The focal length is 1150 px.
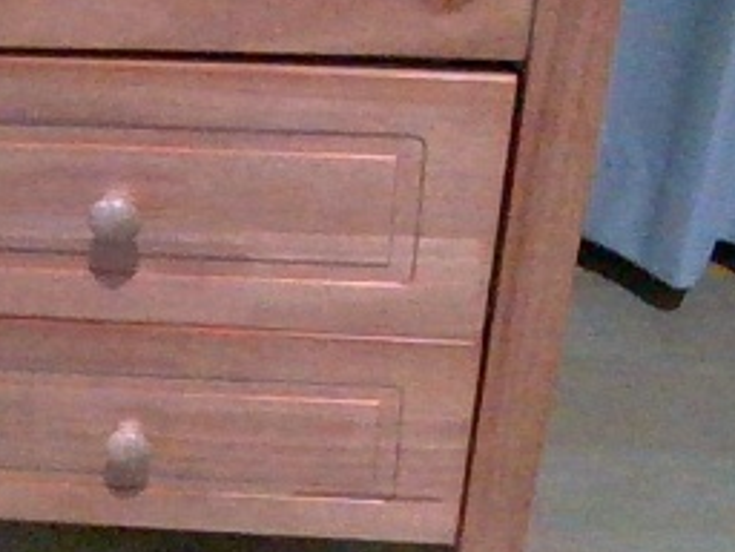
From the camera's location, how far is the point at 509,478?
2.079 feet

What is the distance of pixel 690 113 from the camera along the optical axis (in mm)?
999

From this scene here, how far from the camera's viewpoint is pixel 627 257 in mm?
1105

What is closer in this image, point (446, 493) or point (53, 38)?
point (53, 38)

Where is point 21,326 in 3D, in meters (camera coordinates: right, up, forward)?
(-0.181, -0.026, 0.584)

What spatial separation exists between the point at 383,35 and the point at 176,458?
0.268 metres

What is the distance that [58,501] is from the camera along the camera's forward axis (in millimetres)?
650

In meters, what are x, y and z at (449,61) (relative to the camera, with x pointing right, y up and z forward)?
(0.036, 0.096, 0.521)

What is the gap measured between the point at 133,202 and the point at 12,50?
0.297ft

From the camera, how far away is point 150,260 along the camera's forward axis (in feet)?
1.846

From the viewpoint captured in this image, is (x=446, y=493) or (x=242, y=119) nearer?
(x=242, y=119)

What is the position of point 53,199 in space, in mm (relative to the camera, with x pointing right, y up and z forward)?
(-153, 37, 546)

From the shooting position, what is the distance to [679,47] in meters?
0.988

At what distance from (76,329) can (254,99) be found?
0.161 m

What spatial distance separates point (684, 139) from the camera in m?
1.014

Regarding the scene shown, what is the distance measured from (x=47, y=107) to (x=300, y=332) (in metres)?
0.169

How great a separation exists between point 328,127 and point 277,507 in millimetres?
240

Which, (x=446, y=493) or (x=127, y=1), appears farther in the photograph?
(x=446, y=493)

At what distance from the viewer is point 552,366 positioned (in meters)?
0.592

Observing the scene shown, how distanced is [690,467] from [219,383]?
46.5cm

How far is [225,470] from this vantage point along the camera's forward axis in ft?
2.086
